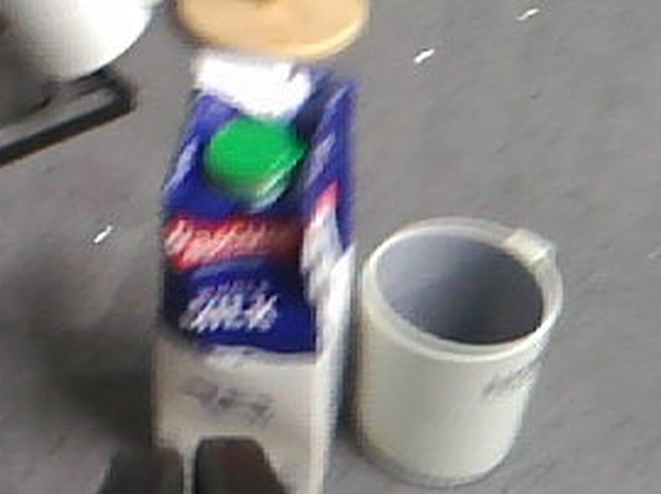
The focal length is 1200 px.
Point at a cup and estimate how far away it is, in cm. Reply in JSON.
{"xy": [459, 294], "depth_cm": 56.8}
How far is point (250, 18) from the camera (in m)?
0.833
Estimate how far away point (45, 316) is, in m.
0.642
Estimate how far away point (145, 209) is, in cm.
70.4
